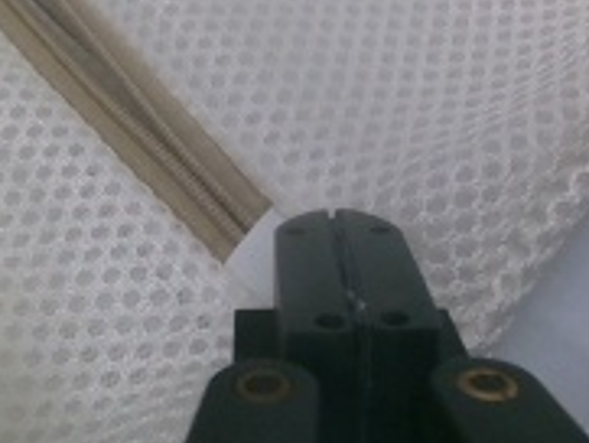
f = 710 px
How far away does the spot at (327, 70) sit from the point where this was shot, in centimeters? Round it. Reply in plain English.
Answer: In this image, the depth of the spot at (327, 70) is roughly 12 cm.
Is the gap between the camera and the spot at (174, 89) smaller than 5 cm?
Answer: nope
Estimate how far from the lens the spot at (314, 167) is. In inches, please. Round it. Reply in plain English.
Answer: The distance between the lens and the spot at (314, 167) is 4 in.
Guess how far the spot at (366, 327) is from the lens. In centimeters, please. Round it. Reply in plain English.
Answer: From the lens, the spot at (366, 327) is about 7 cm away.
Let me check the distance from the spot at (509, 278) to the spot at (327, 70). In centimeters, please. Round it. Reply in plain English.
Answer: Measured point to point, the spot at (509, 278) and the spot at (327, 70) are 5 cm apart.
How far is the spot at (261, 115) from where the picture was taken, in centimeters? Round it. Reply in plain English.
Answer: From the viewpoint of this photo, the spot at (261, 115) is 11 cm away.
